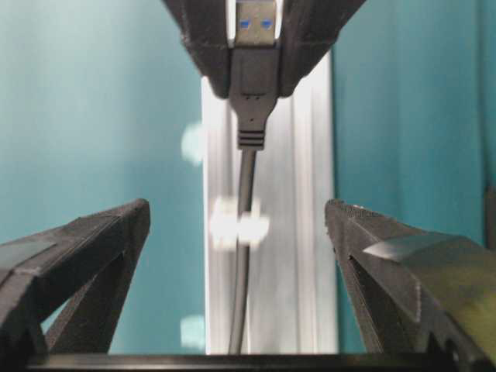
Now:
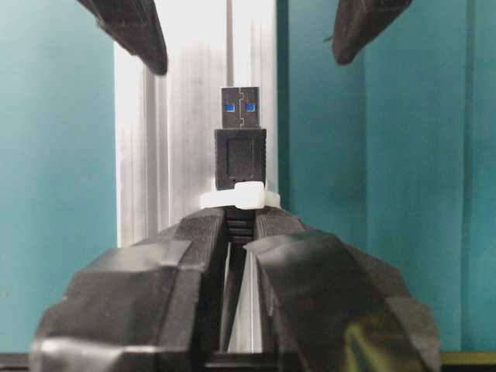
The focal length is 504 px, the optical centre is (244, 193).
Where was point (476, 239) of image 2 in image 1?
[488, 68]
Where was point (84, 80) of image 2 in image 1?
out of view
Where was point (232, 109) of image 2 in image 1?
moved
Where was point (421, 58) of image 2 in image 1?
out of view
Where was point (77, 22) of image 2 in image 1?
out of view
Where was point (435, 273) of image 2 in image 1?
[456, 96]
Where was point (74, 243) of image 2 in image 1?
[160, 64]
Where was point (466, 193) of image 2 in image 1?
[478, 31]
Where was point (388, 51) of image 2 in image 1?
out of view
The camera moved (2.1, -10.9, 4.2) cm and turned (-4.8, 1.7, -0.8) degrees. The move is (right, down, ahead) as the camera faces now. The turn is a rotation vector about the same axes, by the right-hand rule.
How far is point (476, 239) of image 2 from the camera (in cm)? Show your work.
Match in image 1: (488, 68)
Lens distortion: small
Without the rotation = (488, 68) rotated by (4.8, -1.7, 0.8) degrees = (477, 28)
Disparity in y = 28 - 239 = -211 px
Pixels from centre = 28 - 193 = -165 px
Depth = (focal length * move down - pixels from centre * move ahead) / disparity = (504 * (-10.9) - (-165) * 4.2) / (-211) = (-5493.6 - (-693)) / (-211) = -4800.6 / (-211) = 22.8 cm
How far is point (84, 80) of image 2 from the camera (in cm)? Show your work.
Match in image 1: out of view, so can't triangulate
Depth by eye ~ 20.8 cm
